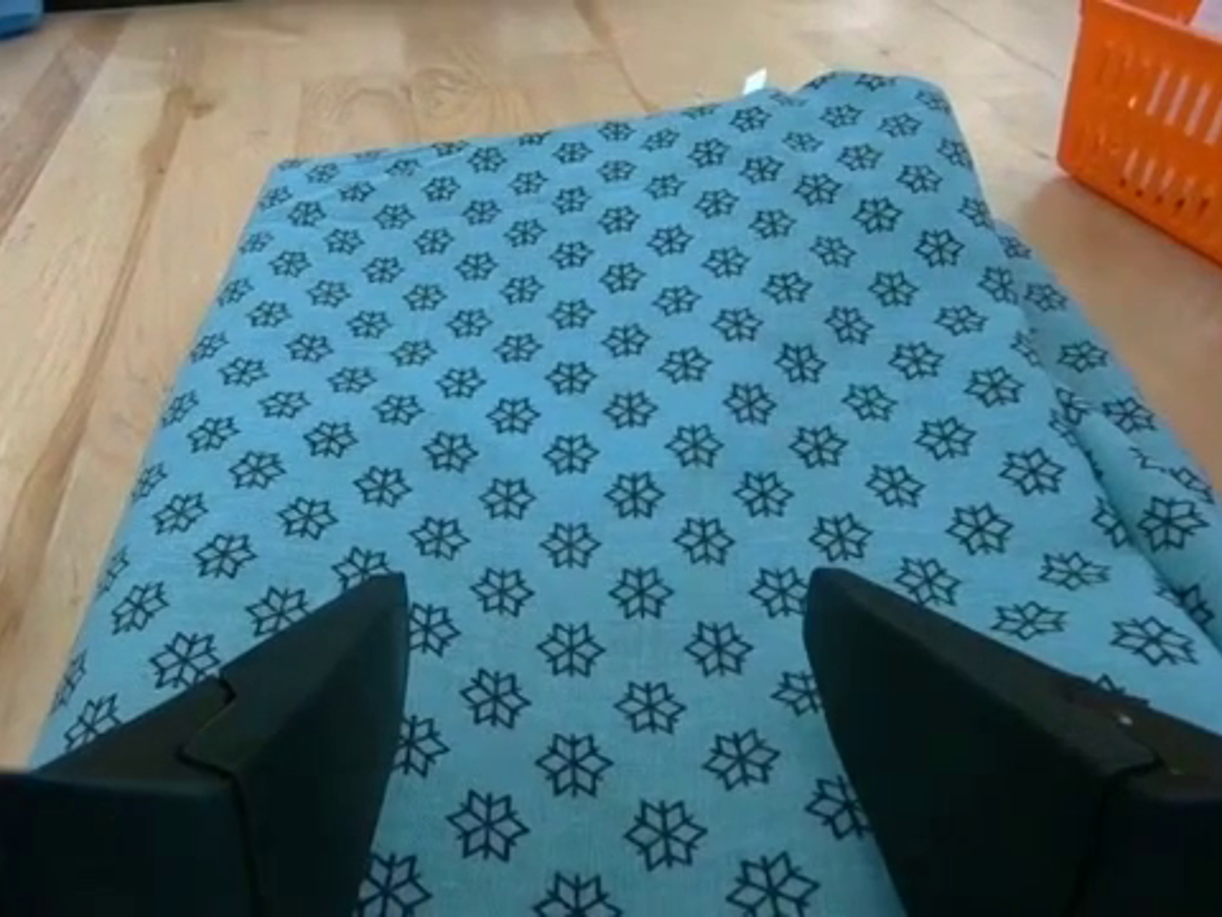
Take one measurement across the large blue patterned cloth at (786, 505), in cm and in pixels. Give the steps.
Actual span ≈ 17.6 cm
Endpoints: (86, 617), (1175, 444)
Span in the image = √((1175 - 86)² + (617 - 444)²) = 1103 px
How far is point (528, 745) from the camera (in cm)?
10.4
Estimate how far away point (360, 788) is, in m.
0.085
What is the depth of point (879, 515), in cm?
12.4
